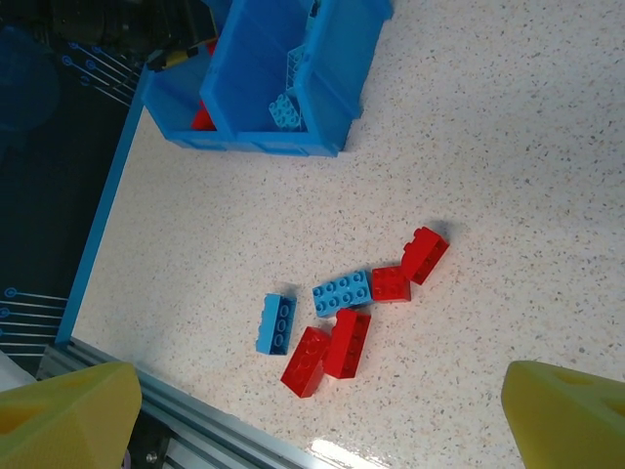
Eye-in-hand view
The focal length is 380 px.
Please tell me the depth of the surface at 361,220 as seen from the camera.
[A] 762mm
[B] 1389mm
[C] 2532mm
[D] 418mm
-> [D] 418mm
For this image, determine the depth of the surface at 584,140.
[A] 319mm
[B] 644mm
[C] 1303mm
[D] 158mm
-> [A] 319mm
Depth to the surface at 209,299, please.
[A] 2023mm
[B] 1024mm
[C] 519mm
[D] 263mm
-> [C] 519mm
